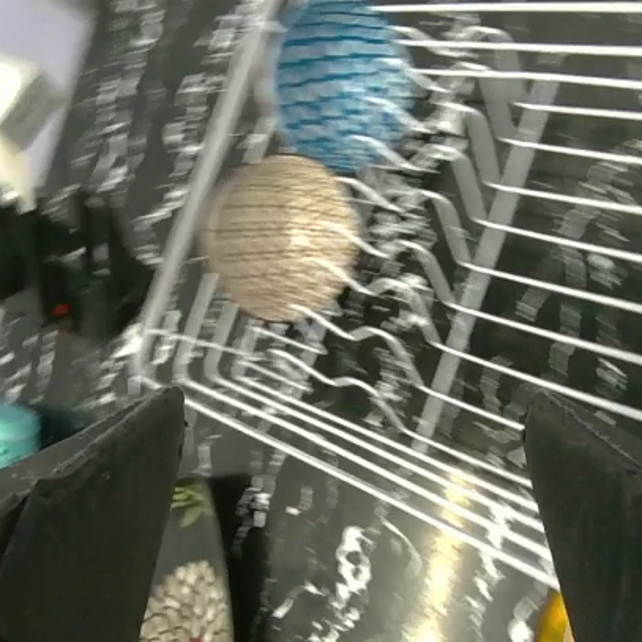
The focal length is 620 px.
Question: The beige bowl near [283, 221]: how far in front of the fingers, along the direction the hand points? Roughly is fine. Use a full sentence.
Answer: The forward distance from the fingertips along the tool axis to the beige bowl is 0.27 metres.

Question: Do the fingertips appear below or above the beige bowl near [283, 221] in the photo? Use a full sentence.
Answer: The fingertips appear below the beige bowl near [283, 221] in the photo.

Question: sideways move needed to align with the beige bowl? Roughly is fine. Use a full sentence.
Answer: Lining my fingers up with the beige bowl takes a sideways move of 0.05 metres left.

